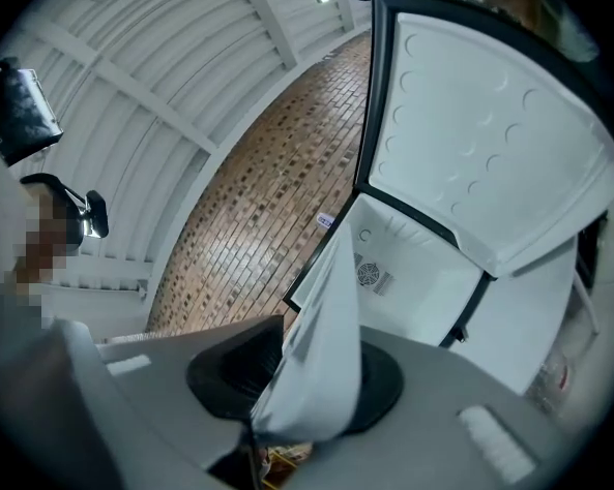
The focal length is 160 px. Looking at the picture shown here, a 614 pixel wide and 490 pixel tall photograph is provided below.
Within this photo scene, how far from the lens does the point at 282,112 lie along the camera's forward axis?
42.94 inches

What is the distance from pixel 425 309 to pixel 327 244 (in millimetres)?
457

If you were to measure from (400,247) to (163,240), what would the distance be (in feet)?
6.680

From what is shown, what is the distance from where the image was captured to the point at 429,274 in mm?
506

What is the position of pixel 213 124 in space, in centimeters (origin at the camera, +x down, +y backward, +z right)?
(-127.7, -123.8, -97.2)

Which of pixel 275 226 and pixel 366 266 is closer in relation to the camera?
pixel 366 266

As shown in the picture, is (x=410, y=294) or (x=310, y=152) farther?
(x=310, y=152)

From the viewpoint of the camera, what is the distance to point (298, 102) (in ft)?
3.479

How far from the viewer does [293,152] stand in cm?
97.0

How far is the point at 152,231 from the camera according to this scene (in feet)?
4.134

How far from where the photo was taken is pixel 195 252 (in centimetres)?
109.1

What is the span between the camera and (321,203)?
0.854 meters

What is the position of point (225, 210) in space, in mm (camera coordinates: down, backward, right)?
(-257, -1059, -606)

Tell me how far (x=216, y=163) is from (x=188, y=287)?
111.7cm

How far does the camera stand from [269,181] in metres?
0.983

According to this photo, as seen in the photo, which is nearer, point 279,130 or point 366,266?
point 366,266

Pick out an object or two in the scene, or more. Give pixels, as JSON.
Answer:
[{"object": "shelf", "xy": [324, 333]}]

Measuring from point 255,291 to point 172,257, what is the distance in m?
1.012
